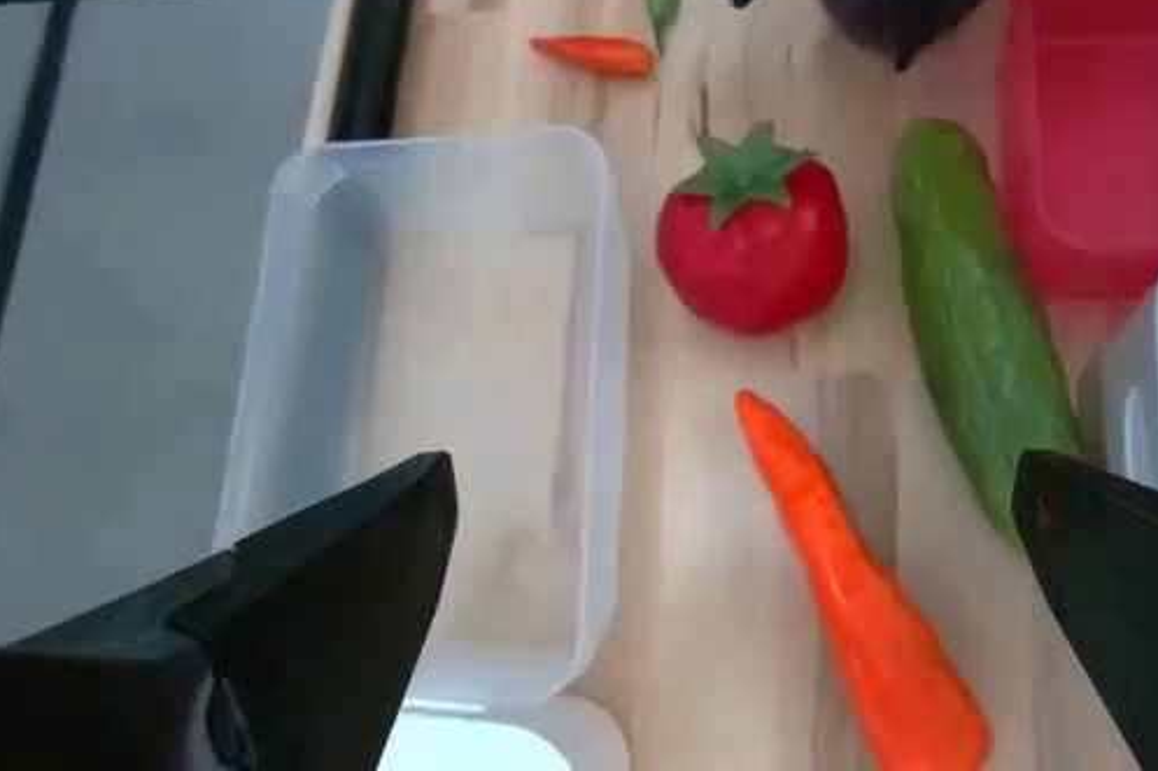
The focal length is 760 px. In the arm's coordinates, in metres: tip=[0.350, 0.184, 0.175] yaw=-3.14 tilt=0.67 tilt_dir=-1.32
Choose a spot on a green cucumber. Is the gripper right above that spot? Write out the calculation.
Green cucumber: pixel (975, 329)
Where the gripper would land: (791, 553)
Offset right in the image ≈ 0.064 m
Offset up in the image ≈ 0.068 m
Image right, in the arm's axes = (cos(yaw), sin(yaw)) = (cos(-3.14), sin(-3.14)) = (-1.000, -0.002)
Image up, in the arm's axes = (-sin(yaw), cos(yaw)) = (0.002, -1.000)
Move = offset right · image right + offset up · image up = 0.064 · (-1.000, -0.002) + 0.068 · (0.002, -1.000) = (-0.064, -0.068) m
Goal = tip + move = (0.350, 0.184) + (-0.064, -0.068) = (0.286, 0.116) m
Length of the move = √((-0.064)² + (-0.068)²) = 0.093 m
Lined up (within 0.02 m)? 0.093 ≥ 0.02, so no
